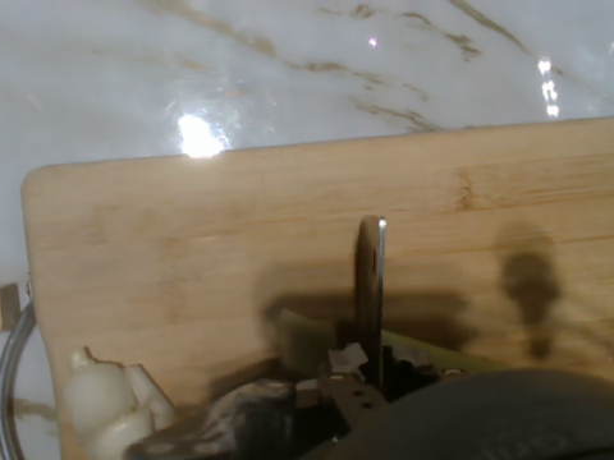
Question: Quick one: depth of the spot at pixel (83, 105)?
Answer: Approx. 0.277 meters.

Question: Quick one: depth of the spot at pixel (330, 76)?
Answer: Approx. 0.292 meters.

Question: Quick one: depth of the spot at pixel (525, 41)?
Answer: Approx. 0.304 meters.

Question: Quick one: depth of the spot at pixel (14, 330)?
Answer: Approx. 0.267 meters.

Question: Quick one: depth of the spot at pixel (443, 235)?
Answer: Approx. 0.280 meters.

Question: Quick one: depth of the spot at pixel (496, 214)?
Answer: Approx. 0.282 meters.

